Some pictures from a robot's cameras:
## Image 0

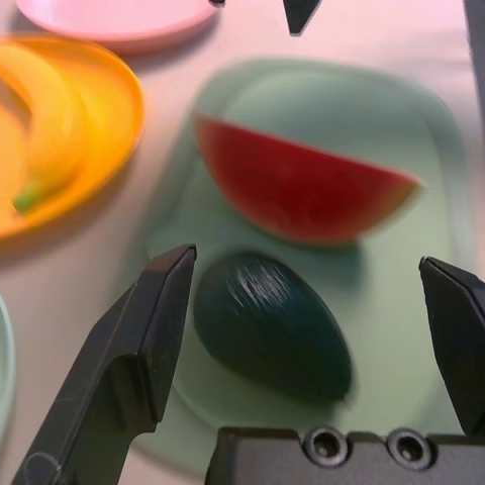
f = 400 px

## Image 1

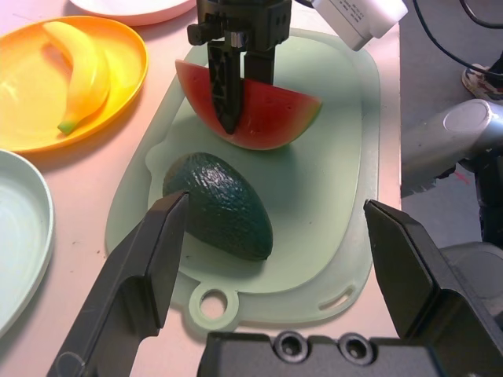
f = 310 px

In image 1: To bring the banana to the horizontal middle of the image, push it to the right.
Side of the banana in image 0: left.
